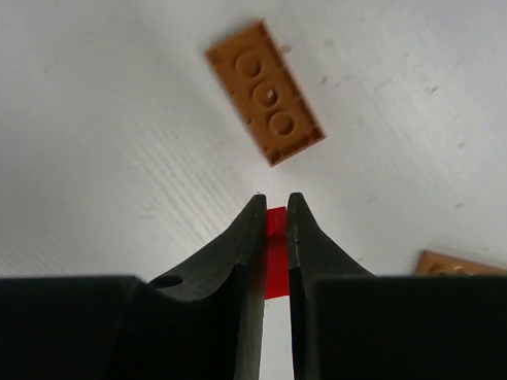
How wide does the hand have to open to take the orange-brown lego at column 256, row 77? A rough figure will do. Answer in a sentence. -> The real-world width of the orange-brown lego at column 256, row 77 is close to 3 centimetres.
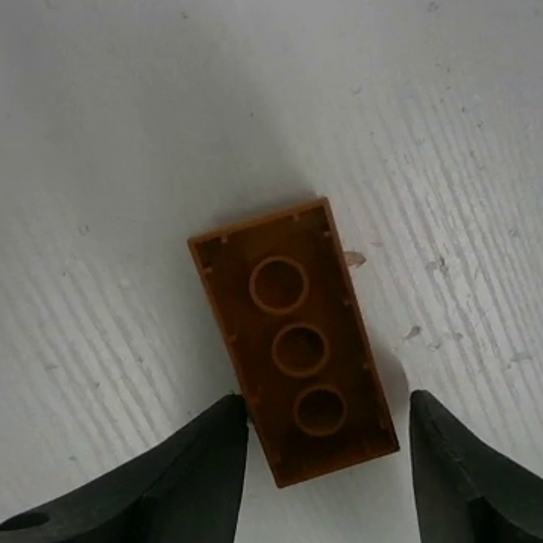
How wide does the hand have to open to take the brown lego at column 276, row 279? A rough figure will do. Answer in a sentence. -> The real-world width of the brown lego at column 276, row 279 is close to 3 centimetres.
